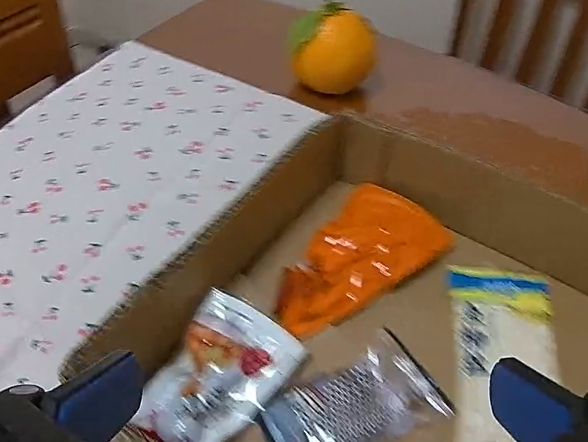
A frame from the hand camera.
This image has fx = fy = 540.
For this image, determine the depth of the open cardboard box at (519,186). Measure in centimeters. Somewhere near 32.9 centimeters.
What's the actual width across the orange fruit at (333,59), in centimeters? 8.5 centimeters, roughly.
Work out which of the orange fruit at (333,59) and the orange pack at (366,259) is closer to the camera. The orange pack is closer.
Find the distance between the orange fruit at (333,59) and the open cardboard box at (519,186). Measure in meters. About 0.214 meters apart.
